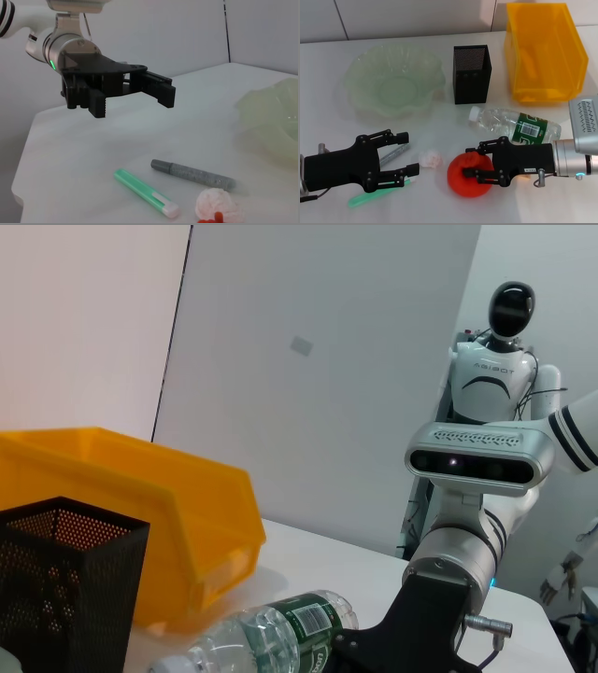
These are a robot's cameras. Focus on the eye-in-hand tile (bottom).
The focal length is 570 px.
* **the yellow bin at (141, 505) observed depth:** 44.2 cm
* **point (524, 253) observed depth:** 250.3 cm
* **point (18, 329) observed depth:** 58.0 cm
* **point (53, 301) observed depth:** 61.5 cm
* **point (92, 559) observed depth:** 31.8 cm
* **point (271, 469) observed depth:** 84.9 cm
